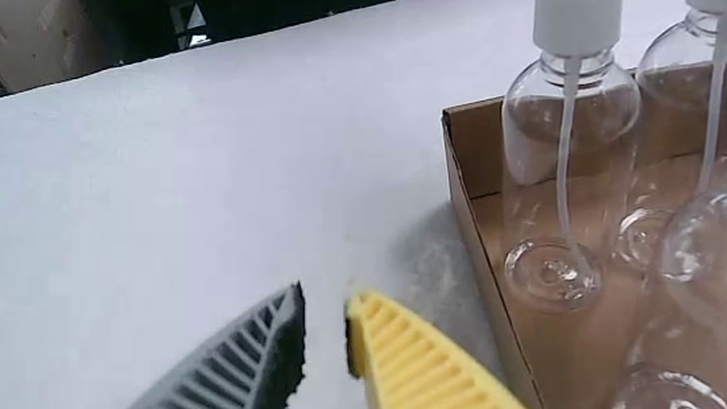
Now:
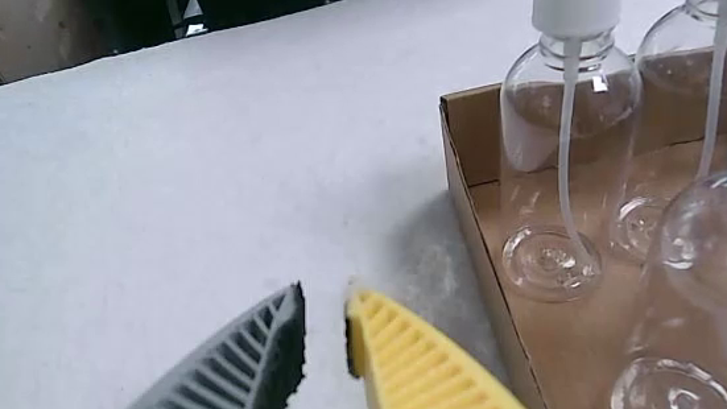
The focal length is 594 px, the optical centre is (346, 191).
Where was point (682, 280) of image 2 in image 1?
[683, 293]
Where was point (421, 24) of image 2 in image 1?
[423, 36]
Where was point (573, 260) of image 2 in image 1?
[574, 272]
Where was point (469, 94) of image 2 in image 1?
[471, 107]
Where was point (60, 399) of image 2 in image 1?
[65, 408]
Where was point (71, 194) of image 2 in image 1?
[77, 204]
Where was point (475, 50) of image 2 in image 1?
[477, 62]
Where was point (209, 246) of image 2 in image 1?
[213, 256]
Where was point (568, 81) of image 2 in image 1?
[567, 97]
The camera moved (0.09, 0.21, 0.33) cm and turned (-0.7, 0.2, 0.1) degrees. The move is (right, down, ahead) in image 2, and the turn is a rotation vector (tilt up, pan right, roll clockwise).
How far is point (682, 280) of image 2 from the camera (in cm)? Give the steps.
Match in image 1: (683, 293)
Lens distortion: small
Without the rotation = (683, 293) rotated by (0.7, -0.2, -0.1) degrees = (680, 285)
Disparity in y = 285 - 280 = 5 px, too small to triangulate
Depth by eye ~ 19.7 cm
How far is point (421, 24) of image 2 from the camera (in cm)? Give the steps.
Match in image 1: (423, 36)
Lens distortion: small
Without the rotation = (423, 36) rotated by (0.7, -0.2, -0.1) degrees = (421, 28)
Disparity in y = 28 - 24 = 4 px, too small to triangulate
Depth by eye ~ 50.3 cm
